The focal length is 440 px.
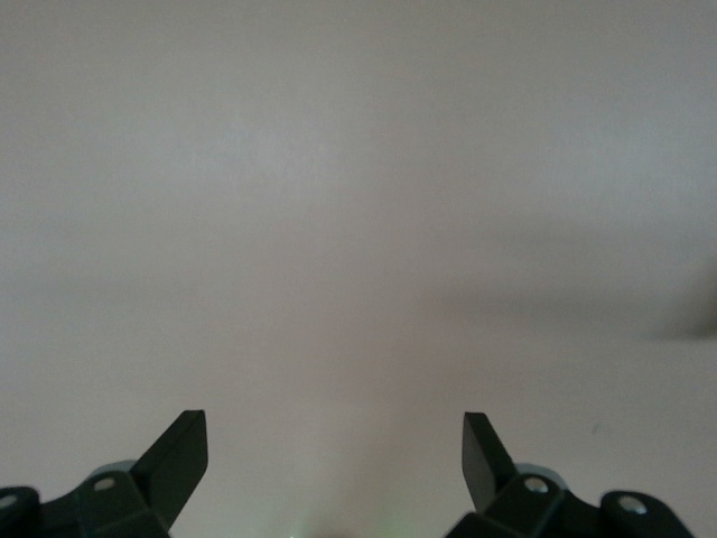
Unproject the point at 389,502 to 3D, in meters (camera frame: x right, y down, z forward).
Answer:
(0.044, 0.368, 0.694)

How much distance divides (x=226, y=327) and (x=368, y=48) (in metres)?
0.441

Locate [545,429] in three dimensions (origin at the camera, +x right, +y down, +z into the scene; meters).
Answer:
(0.275, 0.235, 0.649)

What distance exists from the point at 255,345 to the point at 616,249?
0.534 metres

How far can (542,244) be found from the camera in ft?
1.958

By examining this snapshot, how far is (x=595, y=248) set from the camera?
0.592 metres

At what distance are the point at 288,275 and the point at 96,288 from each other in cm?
30.1

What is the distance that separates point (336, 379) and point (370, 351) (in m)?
0.069

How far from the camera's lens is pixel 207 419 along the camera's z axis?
69.0 centimetres

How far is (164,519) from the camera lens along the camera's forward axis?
5.16 inches

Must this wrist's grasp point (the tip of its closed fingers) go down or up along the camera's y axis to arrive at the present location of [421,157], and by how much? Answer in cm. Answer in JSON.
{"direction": "up", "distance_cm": 21.9}

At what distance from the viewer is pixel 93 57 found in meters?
0.592

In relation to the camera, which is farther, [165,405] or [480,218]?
[165,405]

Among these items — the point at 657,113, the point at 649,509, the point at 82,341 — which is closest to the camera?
the point at 649,509

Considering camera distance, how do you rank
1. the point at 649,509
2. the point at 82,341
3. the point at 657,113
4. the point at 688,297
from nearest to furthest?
1. the point at 649,509
2. the point at 657,113
3. the point at 688,297
4. the point at 82,341

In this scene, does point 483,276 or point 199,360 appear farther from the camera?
point 199,360

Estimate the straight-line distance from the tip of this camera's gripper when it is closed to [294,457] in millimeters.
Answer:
584

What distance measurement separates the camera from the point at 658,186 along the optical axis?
1.873 ft

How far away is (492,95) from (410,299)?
294mm

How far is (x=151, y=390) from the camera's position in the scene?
2.254 feet

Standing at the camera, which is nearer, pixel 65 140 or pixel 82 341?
pixel 65 140

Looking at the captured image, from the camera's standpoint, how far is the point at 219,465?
0.705m

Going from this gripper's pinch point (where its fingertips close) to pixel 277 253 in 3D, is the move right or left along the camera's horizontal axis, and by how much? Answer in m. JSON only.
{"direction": "left", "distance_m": 0.112}

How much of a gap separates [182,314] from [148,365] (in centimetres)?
10.6

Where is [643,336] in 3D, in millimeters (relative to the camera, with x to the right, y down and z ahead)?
(400, 89, 611)

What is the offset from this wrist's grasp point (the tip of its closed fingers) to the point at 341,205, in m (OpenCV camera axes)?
(-0.019, -0.157, 0.443)

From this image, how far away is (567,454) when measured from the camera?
0.654 meters
